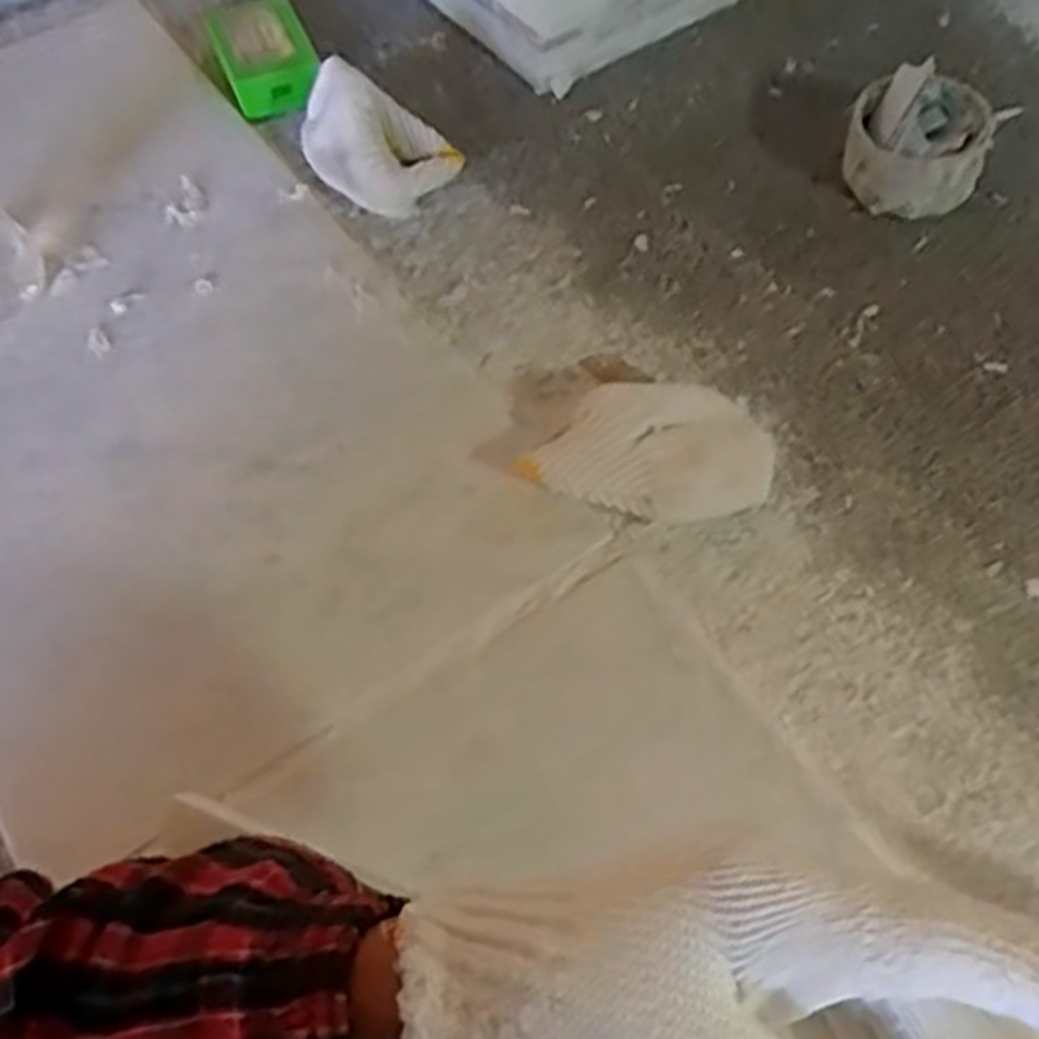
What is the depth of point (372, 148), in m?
0.64
